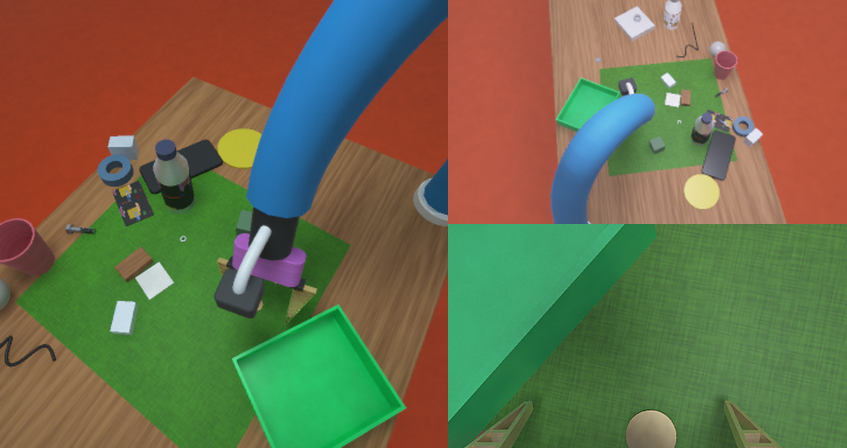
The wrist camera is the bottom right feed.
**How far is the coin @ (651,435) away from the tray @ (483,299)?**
10.1 centimetres

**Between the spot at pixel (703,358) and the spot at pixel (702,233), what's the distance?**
5.6 centimetres

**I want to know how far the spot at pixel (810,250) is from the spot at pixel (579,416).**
12.6 centimetres

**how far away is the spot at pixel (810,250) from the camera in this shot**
12.9 centimetres

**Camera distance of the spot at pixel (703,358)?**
13.1 centimetres

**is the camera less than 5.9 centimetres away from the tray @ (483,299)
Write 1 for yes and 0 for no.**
0

